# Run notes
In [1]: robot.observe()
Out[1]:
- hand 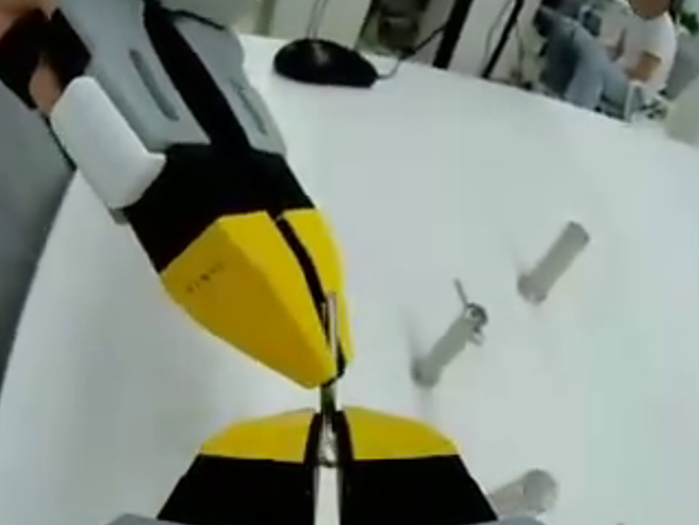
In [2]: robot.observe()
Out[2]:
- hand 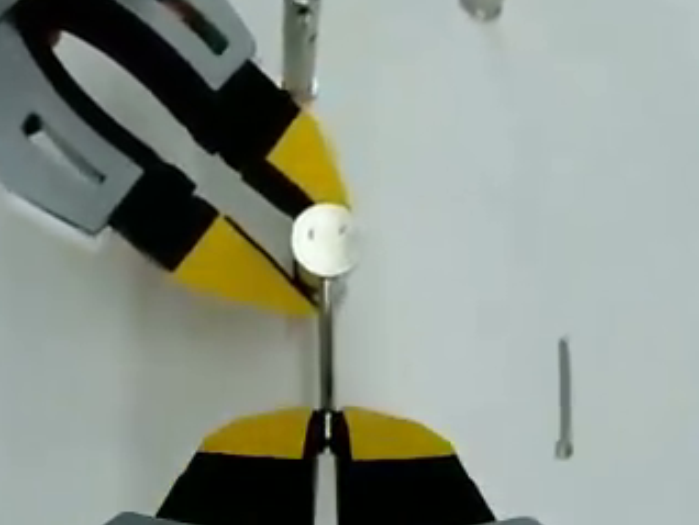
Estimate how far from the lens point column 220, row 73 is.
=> 11.7 cm.
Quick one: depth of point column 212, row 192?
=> 18.2 cm.
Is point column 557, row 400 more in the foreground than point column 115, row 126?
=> No.
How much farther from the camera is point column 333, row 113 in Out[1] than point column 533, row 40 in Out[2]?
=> 18.8 cm.
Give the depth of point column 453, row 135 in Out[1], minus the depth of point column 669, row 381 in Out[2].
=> 26.1 cm.
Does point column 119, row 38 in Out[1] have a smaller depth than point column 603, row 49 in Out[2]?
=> Yes.
